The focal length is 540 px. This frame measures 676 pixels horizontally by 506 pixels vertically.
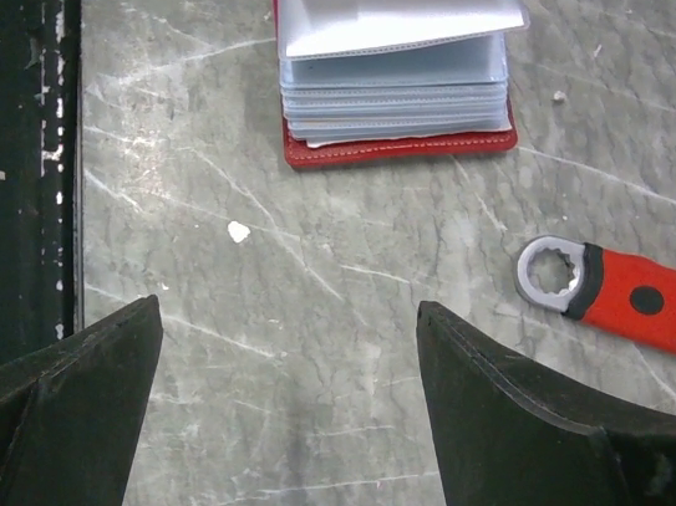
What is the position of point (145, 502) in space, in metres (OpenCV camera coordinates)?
(-0.086, 0.112, 0.236)

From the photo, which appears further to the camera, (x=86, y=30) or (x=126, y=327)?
(x=86, y=30)

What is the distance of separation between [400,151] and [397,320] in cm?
7.6

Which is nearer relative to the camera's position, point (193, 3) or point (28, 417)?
point (28, 417)

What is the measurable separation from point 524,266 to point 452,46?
9.9 cm

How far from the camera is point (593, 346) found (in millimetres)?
248

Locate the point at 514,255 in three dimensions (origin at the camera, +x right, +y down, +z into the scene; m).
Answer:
(0.080, 0.001, 0.249)

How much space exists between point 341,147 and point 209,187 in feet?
0.207

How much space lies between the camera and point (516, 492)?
0.081 m

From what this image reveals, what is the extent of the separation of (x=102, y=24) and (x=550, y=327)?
25.2 cm

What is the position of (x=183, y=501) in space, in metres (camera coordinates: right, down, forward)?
(-0.069, 0.111, 0.237)

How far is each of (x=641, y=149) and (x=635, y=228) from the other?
36mm

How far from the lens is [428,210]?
0.817ft

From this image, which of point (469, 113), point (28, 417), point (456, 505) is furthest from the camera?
point (469, 113)

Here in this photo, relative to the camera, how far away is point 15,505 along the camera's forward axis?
0.246ft

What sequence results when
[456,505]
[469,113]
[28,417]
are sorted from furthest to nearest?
1. [469,113]
2. [456,505]
3. [28,417]

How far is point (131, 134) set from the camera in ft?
0.809

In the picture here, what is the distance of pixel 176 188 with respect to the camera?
246 millimetres

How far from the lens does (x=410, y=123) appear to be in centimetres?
23.7

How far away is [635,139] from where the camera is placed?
0.255 metres

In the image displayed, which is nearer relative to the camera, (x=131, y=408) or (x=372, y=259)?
(x=131, y=408)

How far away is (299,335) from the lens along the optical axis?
0.798ft

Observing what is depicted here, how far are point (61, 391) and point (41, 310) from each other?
17.4 cm
